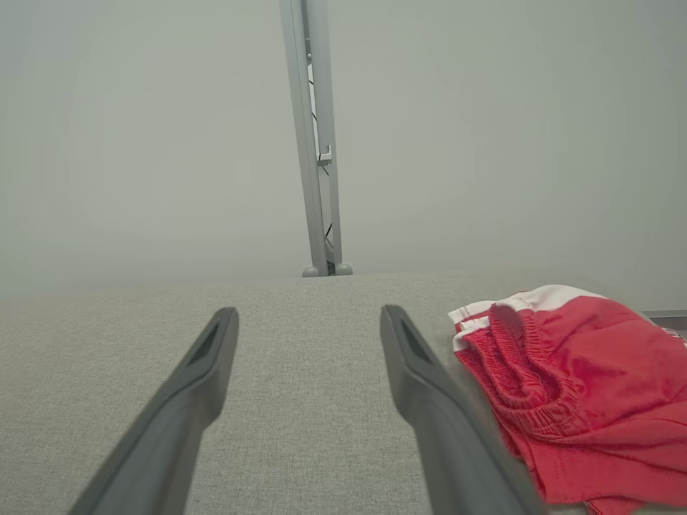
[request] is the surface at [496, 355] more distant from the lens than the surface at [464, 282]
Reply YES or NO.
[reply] NO
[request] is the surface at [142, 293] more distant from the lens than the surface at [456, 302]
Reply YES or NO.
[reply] YES
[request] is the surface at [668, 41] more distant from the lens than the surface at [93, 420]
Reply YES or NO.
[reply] YES
